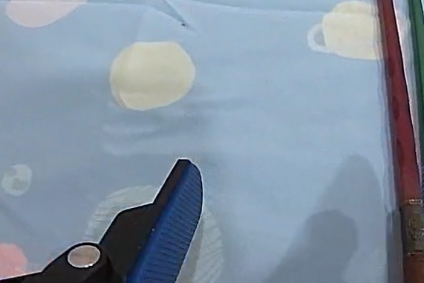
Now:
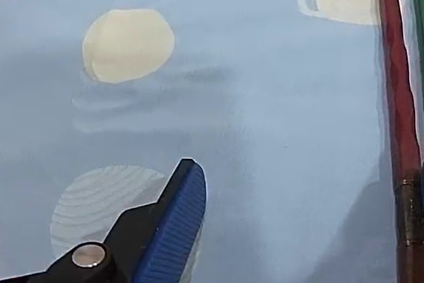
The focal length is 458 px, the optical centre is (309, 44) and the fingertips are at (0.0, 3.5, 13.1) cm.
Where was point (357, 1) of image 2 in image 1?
[361, 37]
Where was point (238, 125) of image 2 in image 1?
[254, 150]
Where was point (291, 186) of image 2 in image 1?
[304, 205]
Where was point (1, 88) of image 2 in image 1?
[31, 111]
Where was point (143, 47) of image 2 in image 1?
[166, 77]
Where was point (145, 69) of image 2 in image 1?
[169, 98]
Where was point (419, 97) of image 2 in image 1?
[417, 125]
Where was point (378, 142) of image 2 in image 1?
[381, 165]
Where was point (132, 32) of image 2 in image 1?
[155, 63]
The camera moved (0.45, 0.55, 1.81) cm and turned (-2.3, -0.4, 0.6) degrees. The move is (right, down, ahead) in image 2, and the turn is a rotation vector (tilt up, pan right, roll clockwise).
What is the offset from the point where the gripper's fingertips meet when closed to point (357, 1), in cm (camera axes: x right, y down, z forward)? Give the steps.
Same point in image 1: (361, 37)
Lens distortion: small
Without the rotation = (361, 37) rotated by (2.3, 0.4, -0.6) degrees = (364, 18)
Disparity in y = 18 - 1 = 17 px
Pixels from centre = 18 - 44 = -26 px
Depth = (focal length × move down - pixels from centre × move ahead) / disparity = (458 × 0.55 - (-26) × 1.81) / 17 = (251.9 - (-47.06)) / 17 = 298.96 / 17 = 17.6 cm
Right of the camera = (x - centre x) × depth / focal length = (357 - 309) × 17.6 / 458 = 1.8 cm
Down from the camera = (y - centre y) × depth / focal length = (1 - 44) × 17.6 / 458 = -1.7 cm
Offset = (right, down, depth) - fingertips = (1.8, -1.7, 17.6) - (0.0, 3.5, 13.1) = (1.8, -5.2, 4.5) cm
Between the fingers? no
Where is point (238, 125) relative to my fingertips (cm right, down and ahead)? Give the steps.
Same point in image 1: (254, 150)
Lens distortion: small
Without the rotation = (254, 150) rotated by (2.3, 0.4, -0.6) degrees = (259, 131)
Disparity in x = 259 - 238 = 21 px
Pixels from centre = 259 - 309 = -50 px
Depth = (focal length × move right - pixels from centre × move ahead) / disparity = (458 × 0.45 - (-50) × 1.81) / 21 = (206.1 - (-90.5)) / 21 = 296.6 / 21 = 14.1 cm
Right of the camera = (x - centre x) × depth / focal length = (238 - 309) × 14.1 / 458 = -2.2 cm
Down from the camera = (y - centre y) × depth / focal length = (125 - 44) × 14.1 / 458 = 2.5 cm
Offset = (right, down, depth) - fingertips = (-2.2, 2.5, 14.1) - (0.0, 3.5, 13.1) = (-2.2, -1.0, 1.0) cm
Between the fingers? maybe
